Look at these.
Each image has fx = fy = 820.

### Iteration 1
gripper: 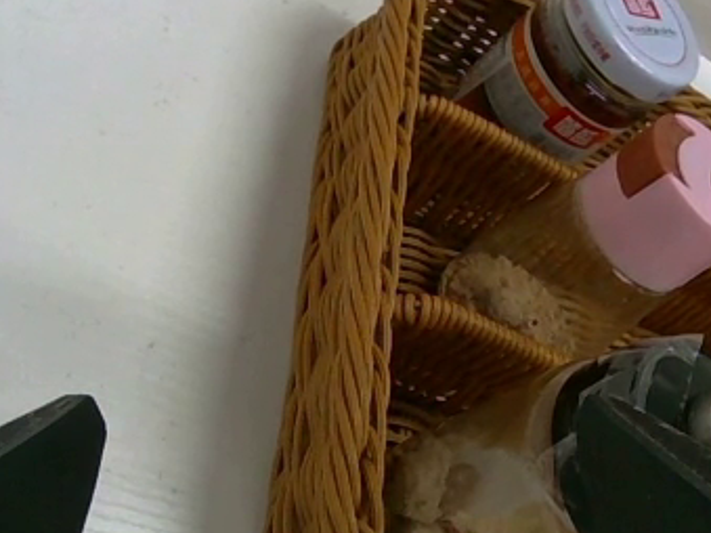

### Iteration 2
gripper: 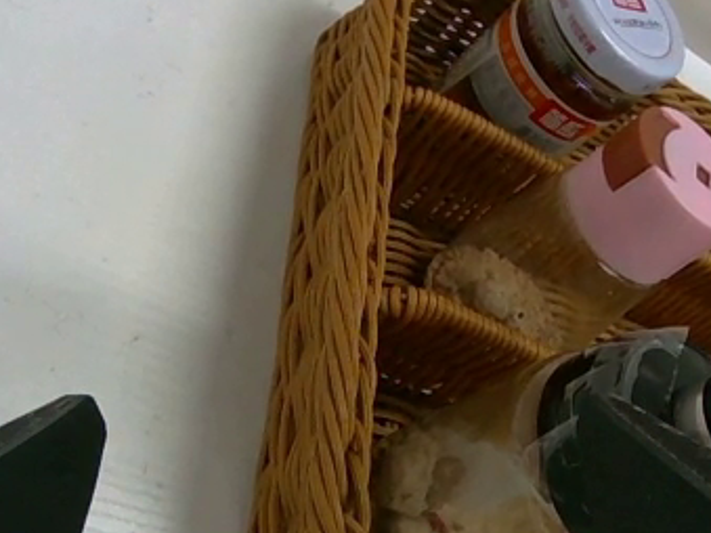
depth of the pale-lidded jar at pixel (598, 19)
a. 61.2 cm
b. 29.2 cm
b

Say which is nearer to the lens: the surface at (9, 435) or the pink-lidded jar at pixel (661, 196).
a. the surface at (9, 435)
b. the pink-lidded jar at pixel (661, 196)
a

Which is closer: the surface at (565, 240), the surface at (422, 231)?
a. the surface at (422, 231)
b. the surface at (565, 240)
b

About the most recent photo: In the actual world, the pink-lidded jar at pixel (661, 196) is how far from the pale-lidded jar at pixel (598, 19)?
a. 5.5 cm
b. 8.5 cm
b

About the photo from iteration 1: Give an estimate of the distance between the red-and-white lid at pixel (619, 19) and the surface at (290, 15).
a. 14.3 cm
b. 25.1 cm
a

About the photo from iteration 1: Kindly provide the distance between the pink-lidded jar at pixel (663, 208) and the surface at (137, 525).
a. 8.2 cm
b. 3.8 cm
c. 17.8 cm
c

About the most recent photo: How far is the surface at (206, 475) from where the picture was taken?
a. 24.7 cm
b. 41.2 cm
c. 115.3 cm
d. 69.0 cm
a

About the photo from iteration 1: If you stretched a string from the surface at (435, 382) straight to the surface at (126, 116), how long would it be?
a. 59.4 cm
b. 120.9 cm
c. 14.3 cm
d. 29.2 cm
c

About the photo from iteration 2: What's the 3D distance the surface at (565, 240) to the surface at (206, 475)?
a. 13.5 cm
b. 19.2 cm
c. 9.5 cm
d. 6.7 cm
a

